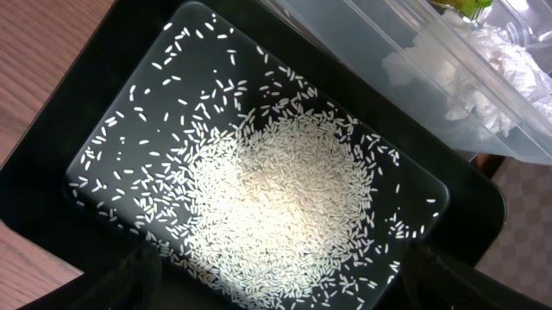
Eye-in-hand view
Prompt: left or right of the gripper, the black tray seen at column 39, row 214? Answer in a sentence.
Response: Horizontally, the black tray seen at column 39, row 214 is offset from the gripper to the left.

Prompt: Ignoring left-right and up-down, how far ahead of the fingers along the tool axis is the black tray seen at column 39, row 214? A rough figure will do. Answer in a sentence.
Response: The forward distance from the fingertips along the approach axis to the black tray seen at column 39, row 214 is 7 cm.

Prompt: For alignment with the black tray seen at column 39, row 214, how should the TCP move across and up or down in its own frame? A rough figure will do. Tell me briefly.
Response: Move 15 cm to the left and 4 cm down.

